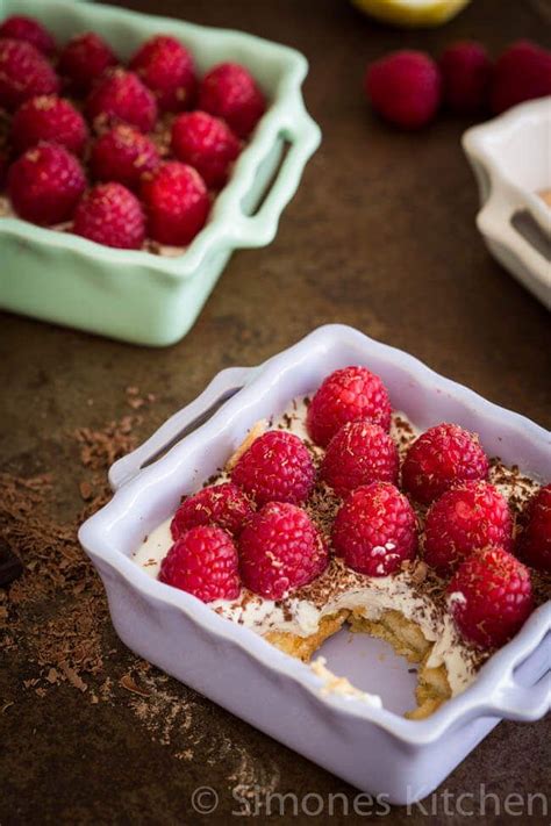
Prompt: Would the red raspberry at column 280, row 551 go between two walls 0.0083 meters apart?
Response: no

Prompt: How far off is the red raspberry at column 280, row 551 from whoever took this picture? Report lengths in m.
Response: 0.40 meters

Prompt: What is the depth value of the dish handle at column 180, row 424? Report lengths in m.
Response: 0.43 meters

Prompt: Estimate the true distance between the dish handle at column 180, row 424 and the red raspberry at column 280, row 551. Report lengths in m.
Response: 0.05 meters

